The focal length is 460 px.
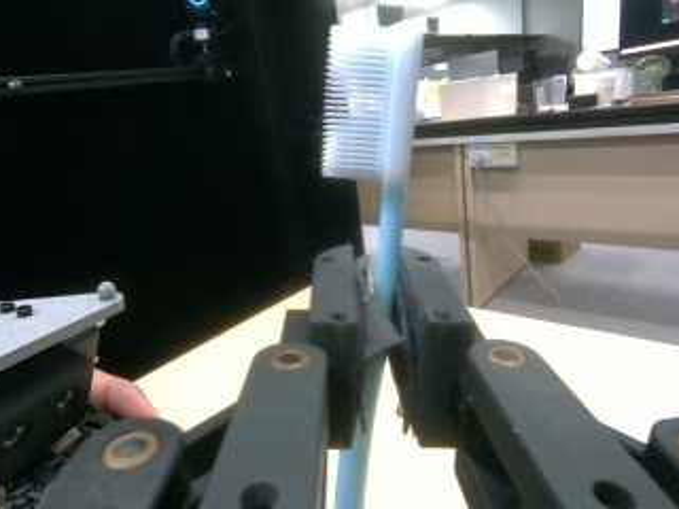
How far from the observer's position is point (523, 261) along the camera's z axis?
207.1 cm

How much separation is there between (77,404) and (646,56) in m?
1.982

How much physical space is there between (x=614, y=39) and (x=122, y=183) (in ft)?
5.536

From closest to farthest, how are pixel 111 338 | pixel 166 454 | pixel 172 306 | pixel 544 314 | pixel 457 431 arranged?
pixel 166 454, pixel 457 431, pixel 111 338, pixel 172 306, pixel 544 314

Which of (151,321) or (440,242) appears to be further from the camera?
(440,242)

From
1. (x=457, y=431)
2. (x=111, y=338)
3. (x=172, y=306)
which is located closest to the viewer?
(x=457, y=431)

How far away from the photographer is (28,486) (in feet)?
0.460

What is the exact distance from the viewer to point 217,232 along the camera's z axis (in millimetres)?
1484

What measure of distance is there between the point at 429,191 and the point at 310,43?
2.387 ft

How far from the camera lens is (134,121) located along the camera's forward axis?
1.241 meters

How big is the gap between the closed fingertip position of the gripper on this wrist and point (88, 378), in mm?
107

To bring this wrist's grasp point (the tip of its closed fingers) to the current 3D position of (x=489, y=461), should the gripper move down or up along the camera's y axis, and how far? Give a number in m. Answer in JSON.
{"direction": "down", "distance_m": 0.025}

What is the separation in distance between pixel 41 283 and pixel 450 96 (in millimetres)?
1399

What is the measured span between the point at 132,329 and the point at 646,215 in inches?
61.56

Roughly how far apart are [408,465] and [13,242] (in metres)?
1.098

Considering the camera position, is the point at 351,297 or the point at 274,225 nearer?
the point at 351,297

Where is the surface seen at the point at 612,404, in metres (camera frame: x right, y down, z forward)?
(0.221, 0.121, 0.376)

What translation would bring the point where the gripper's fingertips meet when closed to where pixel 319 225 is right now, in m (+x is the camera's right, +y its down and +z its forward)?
(-0.077, -0.106, 1.493)

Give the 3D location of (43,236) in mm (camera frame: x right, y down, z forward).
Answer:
(-722, -44, 1105)

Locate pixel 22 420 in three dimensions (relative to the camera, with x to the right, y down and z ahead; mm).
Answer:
(-93, 49, 132)

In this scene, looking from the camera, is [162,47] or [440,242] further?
[440,242]

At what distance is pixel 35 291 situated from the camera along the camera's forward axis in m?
1.105

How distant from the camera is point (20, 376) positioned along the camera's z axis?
0.448ft

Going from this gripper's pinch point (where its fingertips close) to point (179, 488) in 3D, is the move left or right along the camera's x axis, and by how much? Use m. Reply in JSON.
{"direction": "left", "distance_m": 0.025}

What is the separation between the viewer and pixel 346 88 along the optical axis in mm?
91

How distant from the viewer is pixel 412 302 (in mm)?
85

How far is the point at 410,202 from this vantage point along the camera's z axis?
1876mm
